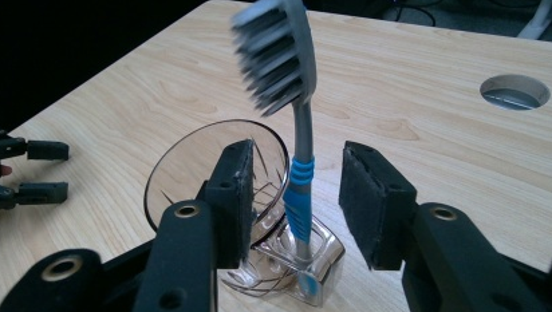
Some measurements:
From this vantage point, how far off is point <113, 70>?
48.6 cm.

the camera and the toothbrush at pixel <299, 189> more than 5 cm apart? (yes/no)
Yes.

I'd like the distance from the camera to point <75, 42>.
62.0 cm.

